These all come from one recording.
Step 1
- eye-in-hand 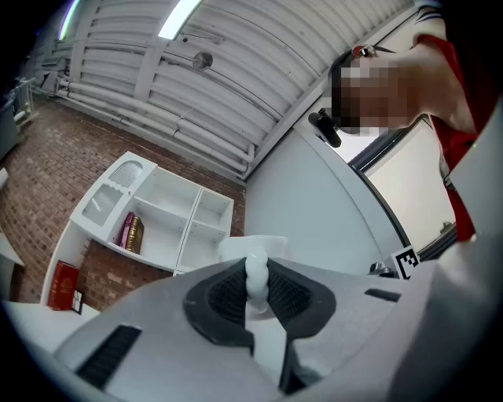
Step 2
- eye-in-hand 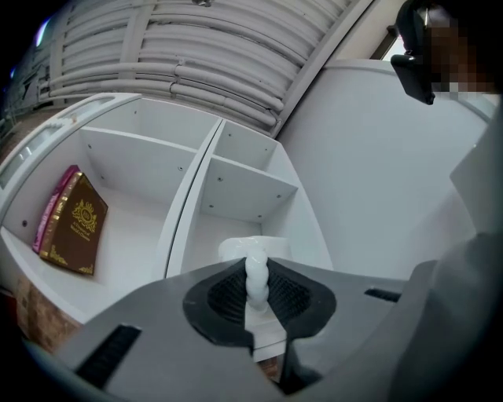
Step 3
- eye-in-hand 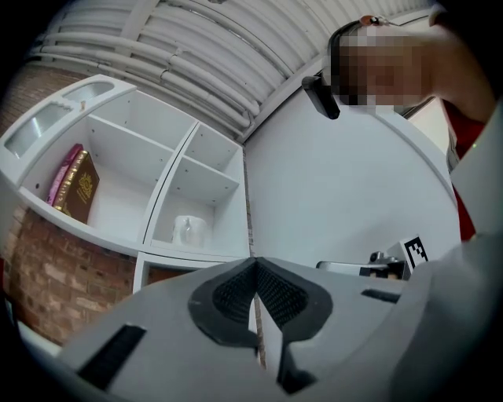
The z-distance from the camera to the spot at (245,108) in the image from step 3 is 0.967 metres.
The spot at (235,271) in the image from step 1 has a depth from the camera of 0.086 metres.
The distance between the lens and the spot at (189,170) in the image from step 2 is 0.201 metres.
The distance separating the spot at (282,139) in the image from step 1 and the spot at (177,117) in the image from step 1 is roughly 1.325 metres.
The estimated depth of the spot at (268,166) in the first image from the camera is 1.487 metres.
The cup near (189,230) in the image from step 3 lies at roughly 0.295 metres from the camera.
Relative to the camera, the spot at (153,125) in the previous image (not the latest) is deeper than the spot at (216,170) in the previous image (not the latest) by 0.119 metres.
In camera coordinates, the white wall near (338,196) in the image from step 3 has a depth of 0.514 metres.
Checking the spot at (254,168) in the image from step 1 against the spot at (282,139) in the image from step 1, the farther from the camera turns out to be the spot at (254,168) in the image from step 1.
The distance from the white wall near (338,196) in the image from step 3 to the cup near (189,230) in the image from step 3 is 0.644 metres.
